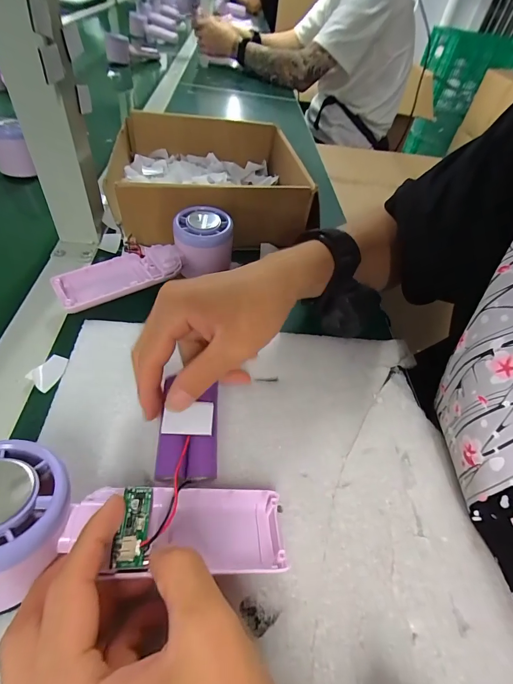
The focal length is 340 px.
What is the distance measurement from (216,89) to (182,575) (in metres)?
1.029

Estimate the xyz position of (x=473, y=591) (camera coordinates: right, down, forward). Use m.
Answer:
(0.121, 0.139, 0.191)

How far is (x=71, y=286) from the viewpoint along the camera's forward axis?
302 millimetres

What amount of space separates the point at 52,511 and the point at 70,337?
159mm

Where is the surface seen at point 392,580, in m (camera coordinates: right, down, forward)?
(0.075, 0.132, 0.189)

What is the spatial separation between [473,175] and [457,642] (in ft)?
0.903

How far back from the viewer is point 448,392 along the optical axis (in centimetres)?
23.9

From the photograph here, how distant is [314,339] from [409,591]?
18.4cm

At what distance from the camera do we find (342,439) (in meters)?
0.243

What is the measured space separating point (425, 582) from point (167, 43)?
1.499 meters

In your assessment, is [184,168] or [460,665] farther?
[184,168]

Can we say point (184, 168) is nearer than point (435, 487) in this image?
No

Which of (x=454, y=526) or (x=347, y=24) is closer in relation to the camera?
(x=454, y=526)

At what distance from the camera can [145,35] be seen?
1.165 m

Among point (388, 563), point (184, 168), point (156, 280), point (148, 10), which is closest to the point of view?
point (388, 563)

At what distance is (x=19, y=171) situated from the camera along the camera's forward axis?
435mm

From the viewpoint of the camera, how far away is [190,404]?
0.705 feet

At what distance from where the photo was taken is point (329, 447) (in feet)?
0.783

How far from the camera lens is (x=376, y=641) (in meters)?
0.172

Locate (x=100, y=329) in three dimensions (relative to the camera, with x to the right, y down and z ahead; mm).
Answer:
(-127, -10, 279)

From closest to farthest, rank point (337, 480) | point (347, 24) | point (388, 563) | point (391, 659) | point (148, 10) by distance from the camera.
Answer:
point (391, 659) → point (388, 563) → point (337, 480) → point (347, 24) → point (148, 10)

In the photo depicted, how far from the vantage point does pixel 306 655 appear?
16.7 centimetres

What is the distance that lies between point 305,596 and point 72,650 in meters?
0.117
